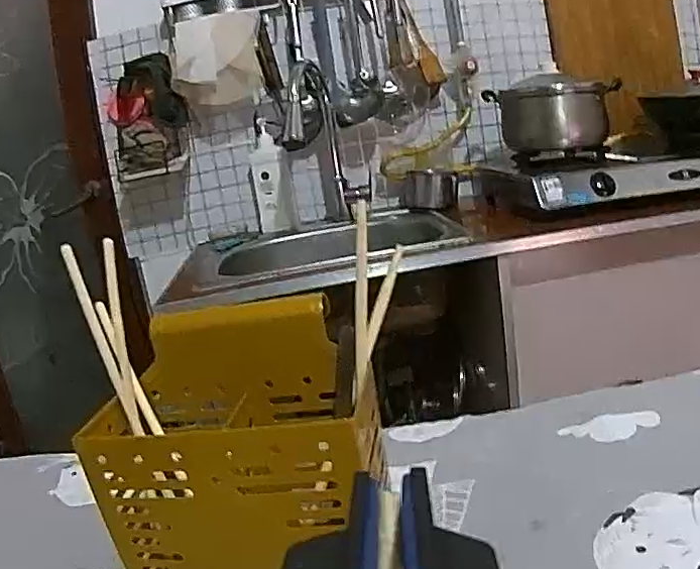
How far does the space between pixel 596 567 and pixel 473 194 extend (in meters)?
1.308

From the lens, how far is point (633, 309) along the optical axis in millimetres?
1203

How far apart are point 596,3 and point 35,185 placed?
162.1 cm

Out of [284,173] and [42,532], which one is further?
[284,173]

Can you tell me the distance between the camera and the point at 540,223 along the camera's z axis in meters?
1.157

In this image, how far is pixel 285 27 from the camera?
4.704ft

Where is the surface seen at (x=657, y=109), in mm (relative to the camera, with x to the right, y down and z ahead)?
(731, -433, 1329)

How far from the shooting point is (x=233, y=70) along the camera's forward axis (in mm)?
1367

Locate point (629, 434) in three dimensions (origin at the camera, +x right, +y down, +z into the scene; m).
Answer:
(0.205, 0.108, 0.415)

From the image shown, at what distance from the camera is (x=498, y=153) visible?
155.5 cm

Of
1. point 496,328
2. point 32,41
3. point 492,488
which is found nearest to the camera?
point 492,488

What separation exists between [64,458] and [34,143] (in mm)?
1261

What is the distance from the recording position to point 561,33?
1.538m

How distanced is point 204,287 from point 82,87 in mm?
777

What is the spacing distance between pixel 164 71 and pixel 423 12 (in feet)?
2.198

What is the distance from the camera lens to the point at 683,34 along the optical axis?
62.44 inches

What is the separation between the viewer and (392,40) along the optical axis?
4.854 feet

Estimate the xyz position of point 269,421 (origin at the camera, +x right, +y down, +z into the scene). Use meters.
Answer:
(-0.047, 0.079, 0.355)

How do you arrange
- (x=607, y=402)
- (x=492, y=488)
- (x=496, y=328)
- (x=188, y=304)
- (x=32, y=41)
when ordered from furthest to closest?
(x=32, y=41) > (x=496, y=328) > (x=188, y=304) > (x=607, y=402) > (x=492, y=488)

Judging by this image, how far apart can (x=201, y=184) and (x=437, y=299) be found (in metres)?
0.726

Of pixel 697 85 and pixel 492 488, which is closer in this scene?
pixel 492 488

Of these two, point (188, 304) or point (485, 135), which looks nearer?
point (188, 304)

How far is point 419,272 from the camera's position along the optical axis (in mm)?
1170
